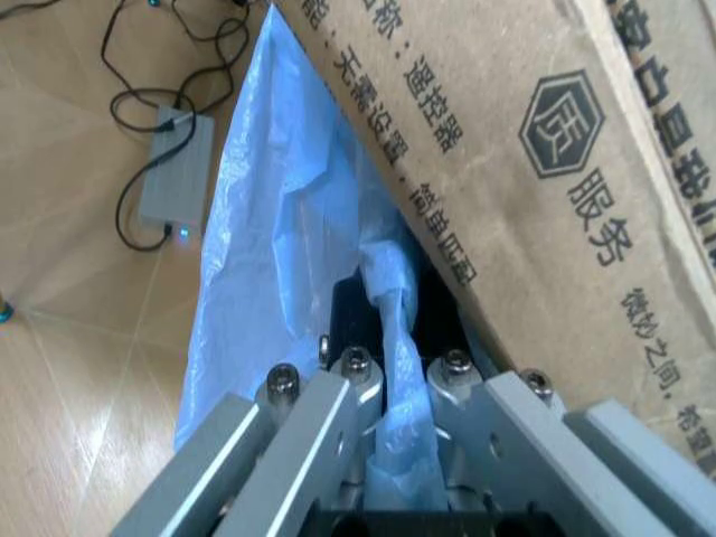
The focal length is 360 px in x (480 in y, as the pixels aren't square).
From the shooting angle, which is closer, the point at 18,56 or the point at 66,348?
the point at 66,348

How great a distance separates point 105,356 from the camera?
2.397ft

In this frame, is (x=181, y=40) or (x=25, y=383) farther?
(x=181, y=40)

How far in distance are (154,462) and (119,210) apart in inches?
17.00

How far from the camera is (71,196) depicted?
809 millimetres

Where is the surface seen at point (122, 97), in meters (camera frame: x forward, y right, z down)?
(0.926, -0.593, -0.332)

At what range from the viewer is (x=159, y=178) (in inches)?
33.50

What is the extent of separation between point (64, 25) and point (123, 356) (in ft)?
2.301

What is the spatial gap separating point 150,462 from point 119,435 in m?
0.071

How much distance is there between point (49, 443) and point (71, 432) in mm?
32

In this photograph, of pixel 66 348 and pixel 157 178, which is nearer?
pixel 66 348

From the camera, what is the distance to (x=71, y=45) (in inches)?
36.51

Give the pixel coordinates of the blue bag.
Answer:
(280,235)

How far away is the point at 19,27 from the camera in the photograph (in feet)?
2.947

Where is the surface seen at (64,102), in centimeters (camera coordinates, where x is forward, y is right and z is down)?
(87.2, -69.9, -30.5)

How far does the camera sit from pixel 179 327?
0.793 metres

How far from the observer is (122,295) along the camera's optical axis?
2.552 ft

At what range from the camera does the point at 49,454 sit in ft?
2.141
